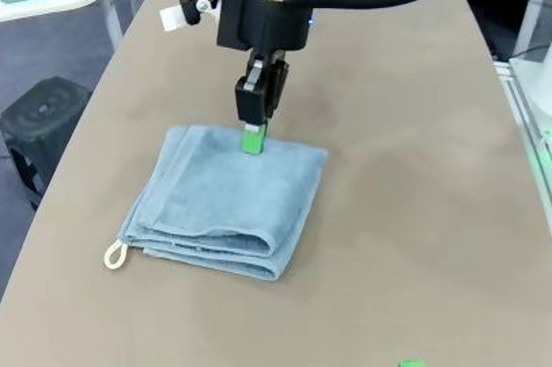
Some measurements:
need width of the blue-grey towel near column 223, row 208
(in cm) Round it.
18
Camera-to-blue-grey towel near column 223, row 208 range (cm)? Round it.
52
